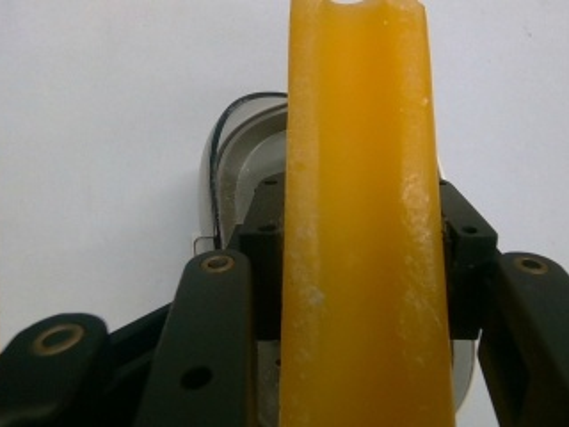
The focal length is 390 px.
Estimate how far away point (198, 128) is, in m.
0.181
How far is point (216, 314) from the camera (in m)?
0.063
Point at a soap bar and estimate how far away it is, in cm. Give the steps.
Position in the image: (367, 369)
Edges: (285, 213), (440, 213)
Span in the image = 440 - 285 = 155 px
Actual span ≈ 3.1 cm
Distance from the camera = focal length * actual span / span in the image = 390 * 3.1 / 155 = 7.8 cm
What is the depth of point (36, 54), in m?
0.174
